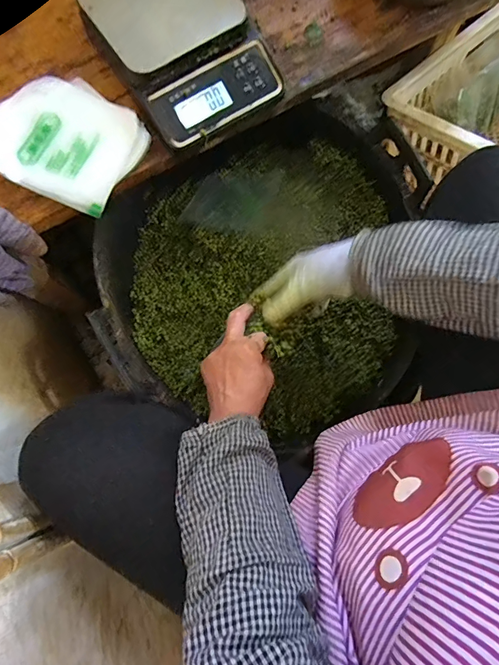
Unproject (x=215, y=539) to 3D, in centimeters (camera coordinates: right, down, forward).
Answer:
(-2.6, 16.0, 30.8)

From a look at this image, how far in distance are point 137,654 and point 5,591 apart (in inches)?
7.79

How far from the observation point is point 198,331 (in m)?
0.58

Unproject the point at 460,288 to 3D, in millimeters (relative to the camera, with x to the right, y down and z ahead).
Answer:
(182, -37, 341)

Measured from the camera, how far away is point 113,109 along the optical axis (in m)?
0.44

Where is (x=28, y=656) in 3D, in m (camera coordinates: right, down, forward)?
(-0.173, 0.255, 0.317)

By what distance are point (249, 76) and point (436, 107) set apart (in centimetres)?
34.8

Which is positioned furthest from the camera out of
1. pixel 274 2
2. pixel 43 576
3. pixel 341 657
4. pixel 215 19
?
pixel 274 2

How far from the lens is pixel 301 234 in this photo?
1.980ft

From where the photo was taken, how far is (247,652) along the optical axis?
9.54 inches

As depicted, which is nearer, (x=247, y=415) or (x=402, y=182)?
(x=247, y=415)

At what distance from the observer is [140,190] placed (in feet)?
2.06

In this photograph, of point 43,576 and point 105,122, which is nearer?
point 43,576

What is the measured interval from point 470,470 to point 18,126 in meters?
0.55

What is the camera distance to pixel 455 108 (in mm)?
614

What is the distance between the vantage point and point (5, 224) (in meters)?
0.43

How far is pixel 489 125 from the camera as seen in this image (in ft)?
2.22

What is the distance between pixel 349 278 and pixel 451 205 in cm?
18.0

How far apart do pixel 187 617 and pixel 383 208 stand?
1.825 feet

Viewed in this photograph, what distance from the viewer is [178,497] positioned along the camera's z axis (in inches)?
14.00

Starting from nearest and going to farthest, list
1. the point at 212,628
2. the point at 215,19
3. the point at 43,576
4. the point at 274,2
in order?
the point at 212,628
the point at 43,576
the point at 215,19
the point at 274,2

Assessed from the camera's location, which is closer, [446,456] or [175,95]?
[446,456]

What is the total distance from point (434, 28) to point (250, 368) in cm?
49.7
